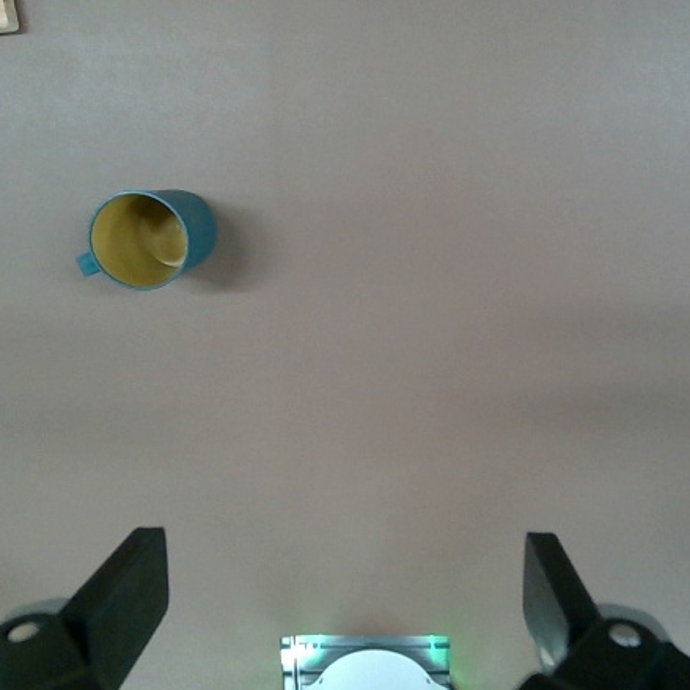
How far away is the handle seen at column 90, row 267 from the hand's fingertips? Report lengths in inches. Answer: 17.6 in.
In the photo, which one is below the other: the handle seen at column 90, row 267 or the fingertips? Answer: The fingertips.
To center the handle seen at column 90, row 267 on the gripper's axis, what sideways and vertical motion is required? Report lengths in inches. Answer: 9.7 in left / 2.5 in up.
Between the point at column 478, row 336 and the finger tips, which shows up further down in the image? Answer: The finger tips.
